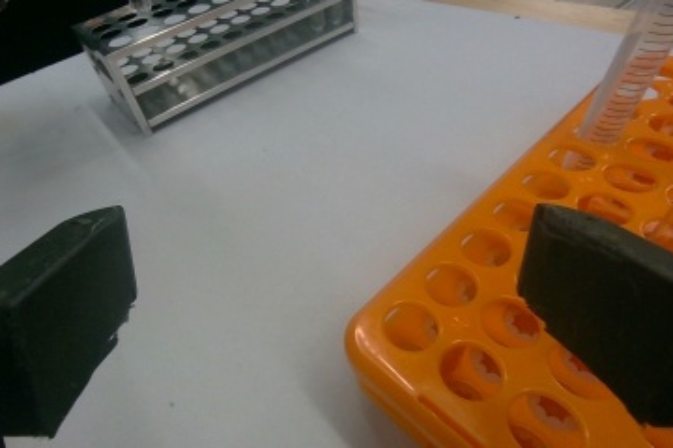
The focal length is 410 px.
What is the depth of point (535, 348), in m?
0.12
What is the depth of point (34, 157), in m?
0.36
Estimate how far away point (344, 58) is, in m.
0.39
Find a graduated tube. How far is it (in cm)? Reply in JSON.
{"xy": [630, 75], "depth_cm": 16.1}
